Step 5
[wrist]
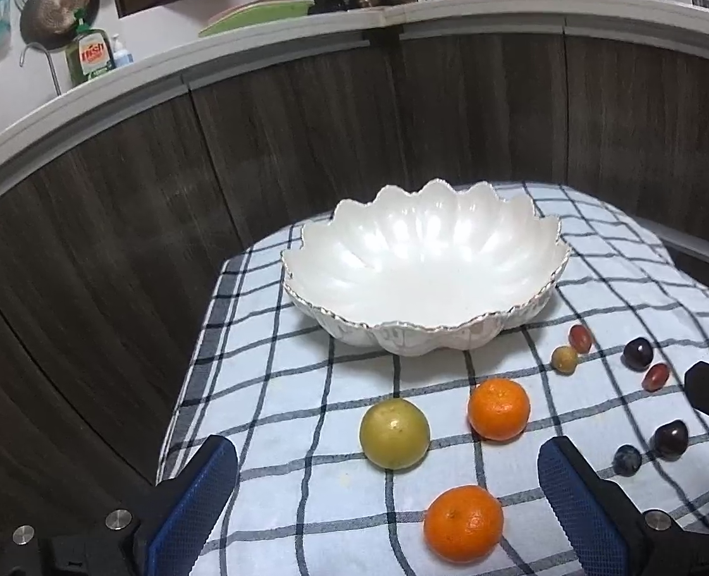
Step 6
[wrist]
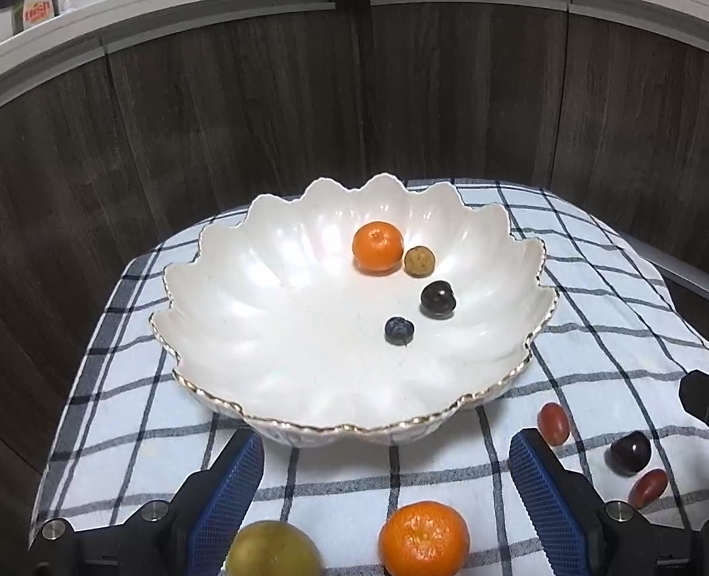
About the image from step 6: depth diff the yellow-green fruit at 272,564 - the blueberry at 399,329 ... -14 centimeters
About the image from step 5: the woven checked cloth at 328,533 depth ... 22 centimeters
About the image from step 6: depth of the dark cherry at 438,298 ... 29 centimeters
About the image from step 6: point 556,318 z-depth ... 29 centimeters
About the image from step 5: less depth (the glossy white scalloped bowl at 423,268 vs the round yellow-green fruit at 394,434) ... the round yellow-green fruit
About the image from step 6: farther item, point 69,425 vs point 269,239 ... point 269,239
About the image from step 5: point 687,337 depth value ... 26 centimeters
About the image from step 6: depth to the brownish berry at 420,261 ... 33 centimeters
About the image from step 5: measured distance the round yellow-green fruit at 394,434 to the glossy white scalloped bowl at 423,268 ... 24 centimeters
